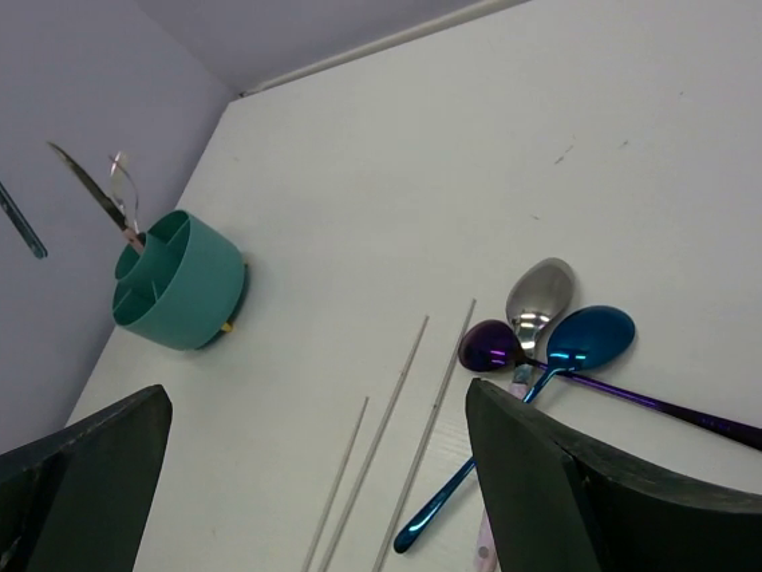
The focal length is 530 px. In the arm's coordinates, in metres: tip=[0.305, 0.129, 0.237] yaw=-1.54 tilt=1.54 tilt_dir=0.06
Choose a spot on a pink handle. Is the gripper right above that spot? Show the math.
Pink handle: pixel (484, 551)
Spot straight below the gripper: (580, 547)
Error right in the image ≈ -0.055 m
Error up in the image ≈ 0.007 m
Image right, in the arm's axes = (cos(yaw), sin(yaw)) = (cos(-1.54), sin(-1.54)) = (0.031, -1.000)
Image up, in the arm's axes = (-sin(yaw), cos(yaw)) = (1.000, 0.031)
Move = error right × image right + error up × image up = -0.055 × (0.031, -1.000) + 0.007 × (1.000, 0.031) = (0.005, 0.055) m
New position = tip + move = (0.305, 0.129) + (0.005, 0.055) = (0.310, 0.184) m
Length of the move = √(0.005² + 0.055²) = 0.055 m
Lined up (within 0.02 m)? 0.055 ≥ 0.02, so no
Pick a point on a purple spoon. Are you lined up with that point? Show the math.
Purple spoon: pixel (490, 346)
Spot straight below the gripper: (580, 547)
Error right in the image ≈ -0.017 m
Error up in the image ≈ 0.129 m
Image right, in the arm's axes = (cos(yaw), sin(yaw)) = (cos(-1.54), sin(-1.54)) = (0.031, -1.000)
Image up, in the arm's axes = (-sin(yaw), cos(yaw)) = (1.000, 0.031)
Move = error right × image right + error up × image up = -0.017 × (0.031, -1.000) + 0.129 × (1.000, 0.031) = (0.128, 0.021) m
New position = tip + move = (0.305, 0.129) + (0.128, 0.021) = (0.433, 0.150) m
Length of the move = √(0.128² + 0.021²) = 0.130 m
Lined up (within 0.02 m)? 0.130 ≥ 0.02, so no
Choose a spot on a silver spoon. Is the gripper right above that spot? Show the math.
Silver spoon: pixel (540, 288)
Spot straight below the gripper: (580, 547)
Error right in the image ≈ 0.024 m (measured in the arm's xy plane; from this camera angle, the point appears left of the landing spot)
Error up in the image ≈ 0.156 m
Image right, in the arm's axes = (cos(yaw), sin(yaw)) = (cos(-1.54), sin(-1.54)) = (0.031, -1.000)
Image up, in the arm's axes = (-sin(yaw), cos(yaw)) = (1.000, 0.031)
Move = error right × image right + error up × image up = 0.024 × (0.031, -1.000) + 0.156 × (1.000, 0.031) = (0.157, -0.019) m
New position = tip + move = (0.305, 0.129) + (0.157, -0.019) = (0.462, 0.110) m
Length of the move = √(0.157² + (-0.019)²) = 0.158 m
Lined up (within 0.02 m)? 0.158 ≥ 0.02, so no
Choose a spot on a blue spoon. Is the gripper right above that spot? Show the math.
Blue spoon: pixel (589, 335)
Spot straight below the gripper: (580, 547)
Error right in the image ≈ 0.043 m
Error up in the image ≈ 0.110 m
Image right, in the arm's axes = (cos(yaw), sin(yaw)) = (cos(-1.54), sin(-1.54)) = (0.031, -1.000)
Image up, in the arm's axes = (-sin(yaw), cos(yaw)) = (1.000, 0.031)
Move = error right × image right + error up × image up = 0.043 × (0.031, -1.000) + 0.110 × (1.000, 0.031) = (0.111, -0.040) m
New position = tip + move = (0.305, 0.129) + (0.111, -0.040) = (0.416, 0.089) m
Length of the move = √(0.111² + (-0.040)²) = 0.118 m
Lined up (within 0.02 m)? 0.118 ≥ 0.02, so no
